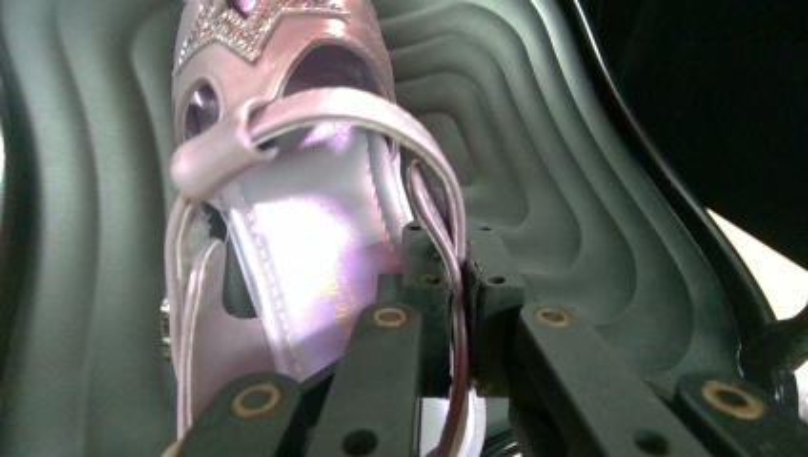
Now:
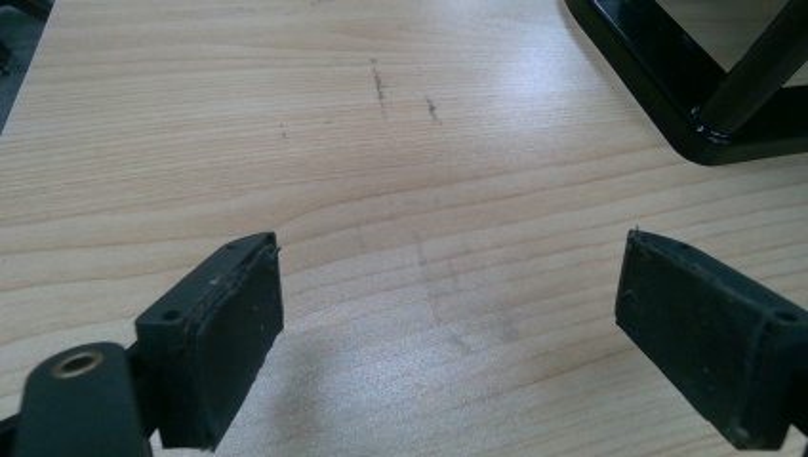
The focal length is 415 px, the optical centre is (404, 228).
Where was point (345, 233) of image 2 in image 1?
out of view
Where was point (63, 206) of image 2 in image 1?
out of view
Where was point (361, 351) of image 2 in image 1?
out of view
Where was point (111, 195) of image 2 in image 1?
out of view
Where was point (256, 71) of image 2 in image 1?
out of view
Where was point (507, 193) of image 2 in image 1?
out of view
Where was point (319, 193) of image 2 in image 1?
out of view
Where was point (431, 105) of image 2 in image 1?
out of view
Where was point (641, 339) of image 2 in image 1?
on the gripper
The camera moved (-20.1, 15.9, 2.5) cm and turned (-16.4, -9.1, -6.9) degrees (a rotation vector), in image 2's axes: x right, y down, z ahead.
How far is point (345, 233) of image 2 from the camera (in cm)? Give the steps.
In image 1: out of view, so can't triangulate
Depth by eye ≈ 14.5 cm
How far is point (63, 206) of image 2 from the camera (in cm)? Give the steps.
In image 1: out of view, so can't triangulate
Depth by eye ≈ 14.4 cm
